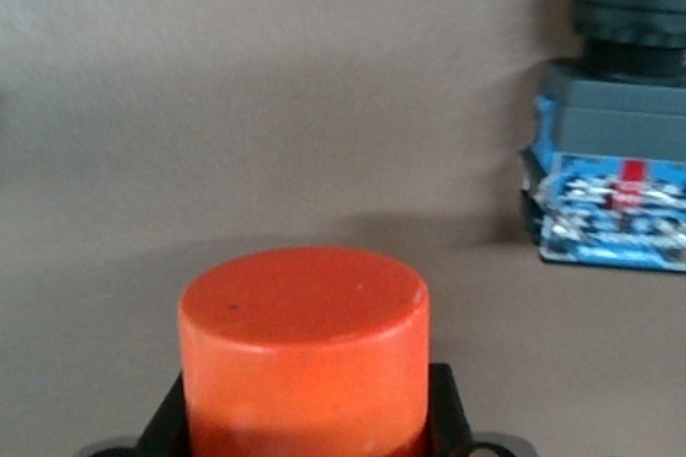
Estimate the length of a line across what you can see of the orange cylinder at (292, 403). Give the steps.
Actual size ≈ 4.4 cm
Edges: (187, 403), (425, 403)
Apparent size = 425 - 187 = 238 px
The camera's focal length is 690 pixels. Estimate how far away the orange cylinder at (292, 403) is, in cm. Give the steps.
Distance from the camera = focal length × actual size / apparent size = 690 × 4.4 / 238 = 12.8 cm
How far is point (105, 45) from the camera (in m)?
0.166
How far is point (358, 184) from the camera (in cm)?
17.0
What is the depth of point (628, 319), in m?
0.174
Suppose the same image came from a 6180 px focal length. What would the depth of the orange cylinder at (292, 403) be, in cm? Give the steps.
Distance from the camera = focal length × actual size / apparent size = 6180 × 4.4 / 238 = 114.3 cm
